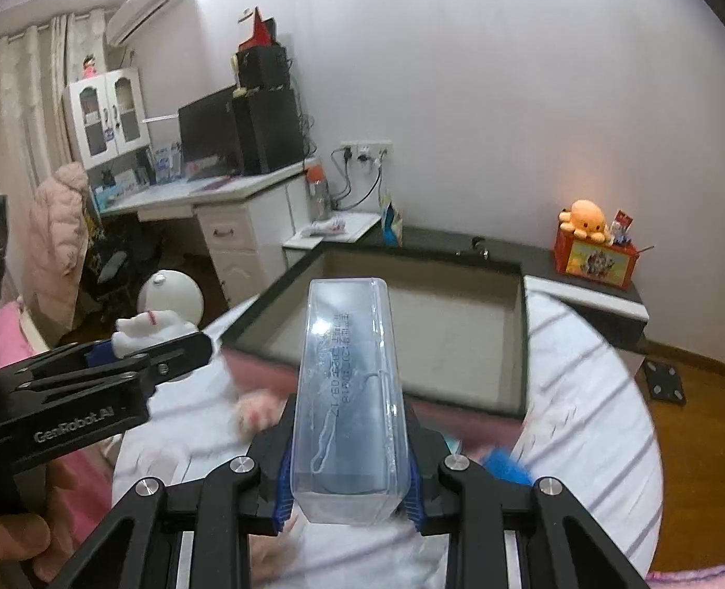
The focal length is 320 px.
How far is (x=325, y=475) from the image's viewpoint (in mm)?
74

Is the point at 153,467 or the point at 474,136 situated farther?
the point at 474,136

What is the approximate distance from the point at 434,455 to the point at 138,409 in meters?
0.104

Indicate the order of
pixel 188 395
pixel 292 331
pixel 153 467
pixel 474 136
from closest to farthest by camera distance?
pixel 153 467, pixel 188 395, pixel 292 331, pixel 474 136

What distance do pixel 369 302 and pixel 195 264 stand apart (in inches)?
101.21

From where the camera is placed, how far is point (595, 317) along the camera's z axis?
90.7cm

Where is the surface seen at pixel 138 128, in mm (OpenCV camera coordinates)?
(-1627, -1294, 1732)

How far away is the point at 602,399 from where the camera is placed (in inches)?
9.65

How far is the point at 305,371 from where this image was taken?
0.320ft

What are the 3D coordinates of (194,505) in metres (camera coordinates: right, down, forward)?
(-0.040, 0.050, 0.057)

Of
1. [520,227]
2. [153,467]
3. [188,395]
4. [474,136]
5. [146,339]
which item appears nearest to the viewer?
[146,339]

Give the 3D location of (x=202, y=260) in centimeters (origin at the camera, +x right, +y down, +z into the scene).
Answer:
(-124.3, -28.7, 229.7)

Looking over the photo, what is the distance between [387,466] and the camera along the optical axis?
0.076 m

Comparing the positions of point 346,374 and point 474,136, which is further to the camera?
point 474,136

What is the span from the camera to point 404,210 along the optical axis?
142.5 cm

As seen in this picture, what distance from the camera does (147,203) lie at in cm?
132.6

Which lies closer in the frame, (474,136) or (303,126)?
(474,136)

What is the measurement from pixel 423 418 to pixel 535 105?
1.264 meters

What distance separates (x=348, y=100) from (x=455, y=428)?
1.415 meters

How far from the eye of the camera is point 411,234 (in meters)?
1.374

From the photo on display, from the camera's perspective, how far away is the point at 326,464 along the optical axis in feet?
0.251

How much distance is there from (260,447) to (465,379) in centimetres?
25.0

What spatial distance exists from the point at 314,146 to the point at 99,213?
1.593m
